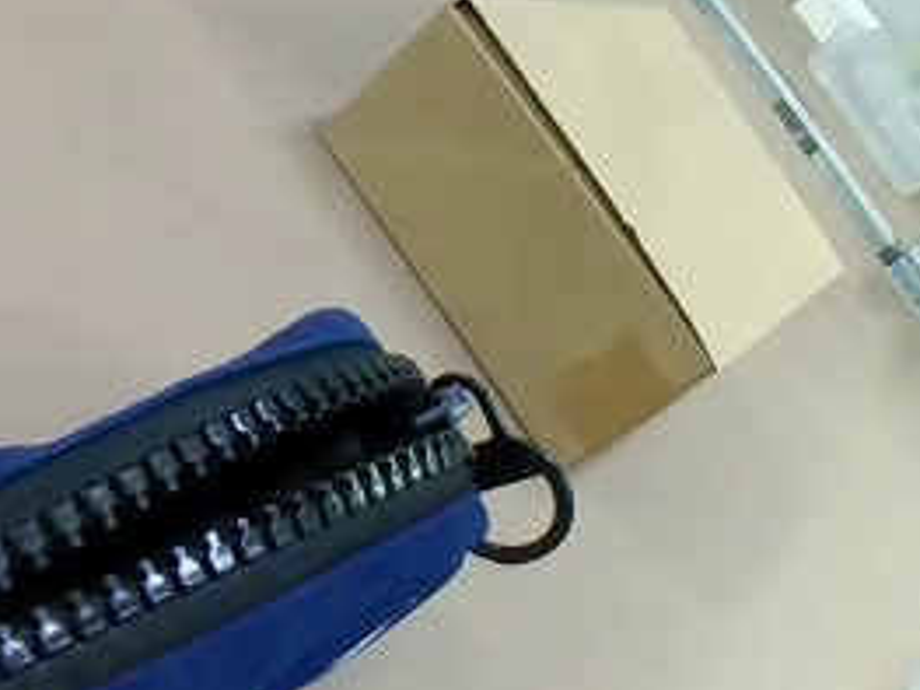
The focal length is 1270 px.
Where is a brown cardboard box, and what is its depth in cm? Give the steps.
Position in the image: (571, 180)
Edge pixels: (452, 9), (706, 374)
Size in the image = sqrt((706 - 452)^2 + (374 - 9)^2) = 445 px
True size ≈ 17.6 cm
Depth = focal length * true size / size in the image = 1270 * 17.6 / 445 = 50.2 cm
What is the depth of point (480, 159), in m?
0.496
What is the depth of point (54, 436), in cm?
35.3
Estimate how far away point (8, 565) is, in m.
0.214
